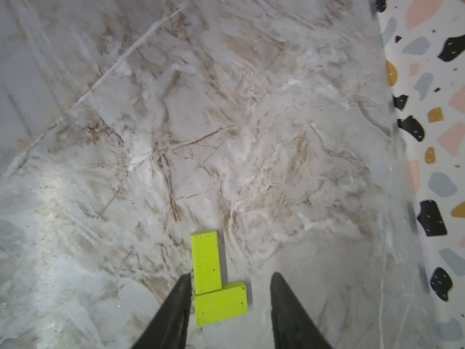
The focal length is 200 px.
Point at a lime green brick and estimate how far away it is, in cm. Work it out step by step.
Location: (219, 306)
Edges: (195, 310), (246, 296)
Size in the image = √((246 − 195)² + (310 − 296)²) = 53 px
Physical size ≈ 5.8 cm
Distance = focal length × physical size ÷ size in the image = 200 × 5.8 ÷ 53 = 21.9 cm
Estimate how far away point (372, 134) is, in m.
0.329
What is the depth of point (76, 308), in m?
0.200
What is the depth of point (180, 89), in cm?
25.9
